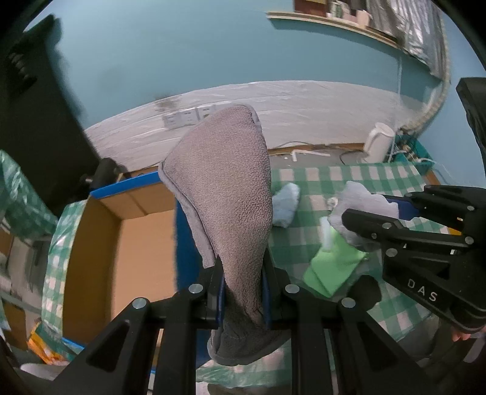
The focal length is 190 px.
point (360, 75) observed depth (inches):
23.6
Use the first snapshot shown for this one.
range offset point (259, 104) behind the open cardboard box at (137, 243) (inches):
16.3
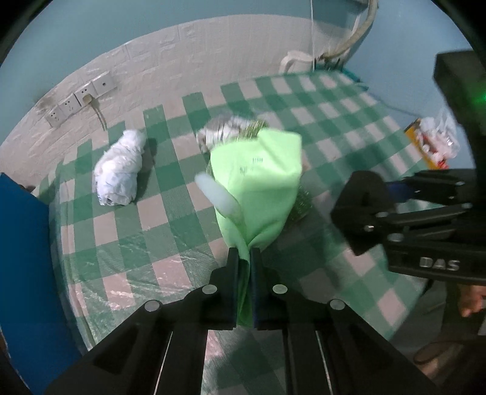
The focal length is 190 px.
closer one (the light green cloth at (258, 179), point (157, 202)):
light green cloth at (258, 179)
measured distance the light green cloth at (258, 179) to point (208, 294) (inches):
4.1
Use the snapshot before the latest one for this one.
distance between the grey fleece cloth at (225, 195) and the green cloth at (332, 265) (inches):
10.6
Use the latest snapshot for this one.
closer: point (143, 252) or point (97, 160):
point (143, 252)
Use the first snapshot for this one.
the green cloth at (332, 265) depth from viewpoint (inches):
11.3
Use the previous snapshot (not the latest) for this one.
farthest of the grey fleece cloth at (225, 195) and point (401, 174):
point (401, 174)
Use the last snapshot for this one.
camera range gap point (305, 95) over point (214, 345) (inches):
5.6
